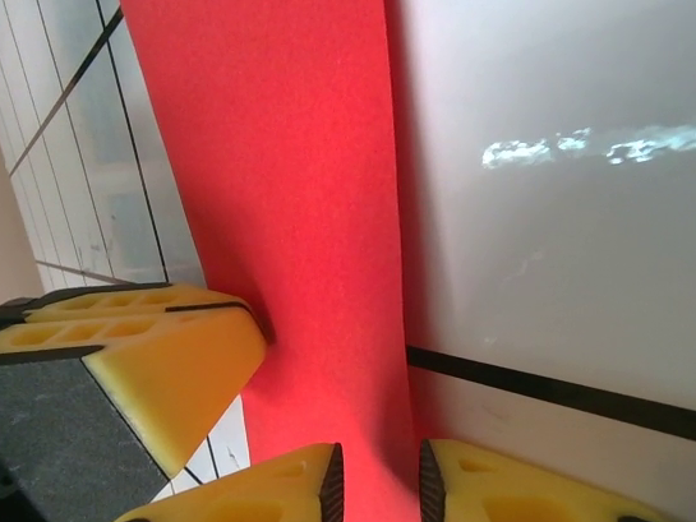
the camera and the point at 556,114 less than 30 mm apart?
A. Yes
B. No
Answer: B.
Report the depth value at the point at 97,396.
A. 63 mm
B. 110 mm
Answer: B.
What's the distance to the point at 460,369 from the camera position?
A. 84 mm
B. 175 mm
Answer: A.
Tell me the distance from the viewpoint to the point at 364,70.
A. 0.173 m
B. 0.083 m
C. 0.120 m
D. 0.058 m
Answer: B.
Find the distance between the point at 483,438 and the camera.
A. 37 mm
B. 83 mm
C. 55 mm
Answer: B.
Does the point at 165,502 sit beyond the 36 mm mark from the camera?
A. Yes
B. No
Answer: A.
